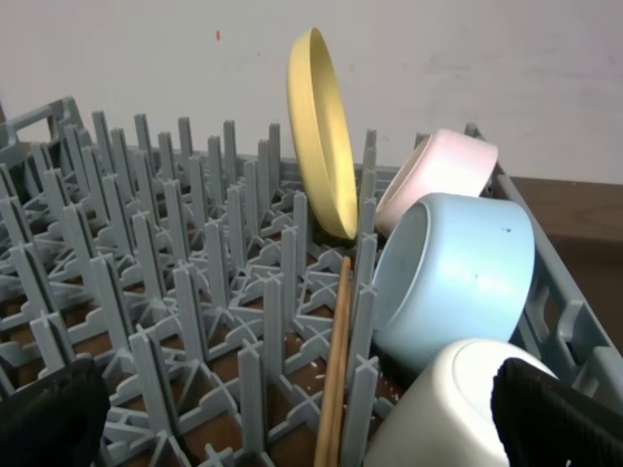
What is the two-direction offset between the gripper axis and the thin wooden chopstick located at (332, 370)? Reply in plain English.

The gripper should go 2.5 cm to the right and 12.1 cm down.

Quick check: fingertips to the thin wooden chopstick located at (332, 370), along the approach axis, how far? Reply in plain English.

About 13.0 cm, forward only.

